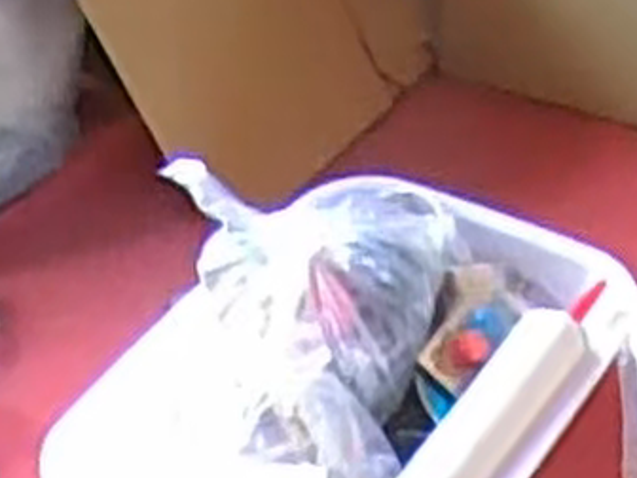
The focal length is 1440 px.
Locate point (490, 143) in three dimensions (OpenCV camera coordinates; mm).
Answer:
(125, -70, 1042)

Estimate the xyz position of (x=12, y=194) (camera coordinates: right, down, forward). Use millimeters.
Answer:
(-207, -30, 996)

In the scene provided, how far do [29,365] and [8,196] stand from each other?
0.150 metres

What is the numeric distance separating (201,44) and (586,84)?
279 mm

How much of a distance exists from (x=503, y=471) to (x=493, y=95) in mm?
462

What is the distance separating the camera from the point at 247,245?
30.13 inches

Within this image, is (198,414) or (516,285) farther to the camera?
(516,285)

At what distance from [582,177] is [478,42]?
5.62 inches

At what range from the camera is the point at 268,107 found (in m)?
1.016

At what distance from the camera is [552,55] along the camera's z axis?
1.041 meters

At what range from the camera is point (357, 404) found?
0.721 m

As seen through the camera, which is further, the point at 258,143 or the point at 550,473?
the point at 258,143

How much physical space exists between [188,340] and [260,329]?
39 mm

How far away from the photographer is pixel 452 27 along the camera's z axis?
108.7cm

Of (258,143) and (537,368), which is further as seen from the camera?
(258,143)

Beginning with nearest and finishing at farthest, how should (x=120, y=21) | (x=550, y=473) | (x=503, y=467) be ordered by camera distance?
(x=503, y=467) < (x=550, y=473) < (x=120, y=21)

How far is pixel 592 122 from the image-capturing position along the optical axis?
3.380 ft

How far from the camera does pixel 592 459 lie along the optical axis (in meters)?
0.759

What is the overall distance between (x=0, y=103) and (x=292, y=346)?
0.352 m

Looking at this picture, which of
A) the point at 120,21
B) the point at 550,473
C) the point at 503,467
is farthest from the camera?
the point at 120,21

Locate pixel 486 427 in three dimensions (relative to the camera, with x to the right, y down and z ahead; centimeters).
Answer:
(8.0, 9.0, 68.2)

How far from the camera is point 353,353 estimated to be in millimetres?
735

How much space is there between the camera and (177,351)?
2.448 ft
